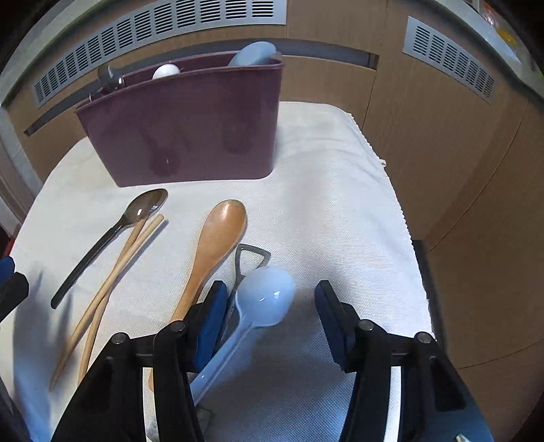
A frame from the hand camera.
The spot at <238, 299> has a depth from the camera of 0.114 meters.
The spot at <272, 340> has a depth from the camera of 0.108 meters.
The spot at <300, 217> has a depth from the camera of 0.156 meters.
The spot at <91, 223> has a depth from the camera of 0.154 meters.
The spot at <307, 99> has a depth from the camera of 0.289 meters.
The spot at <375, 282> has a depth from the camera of 0.121 meters.
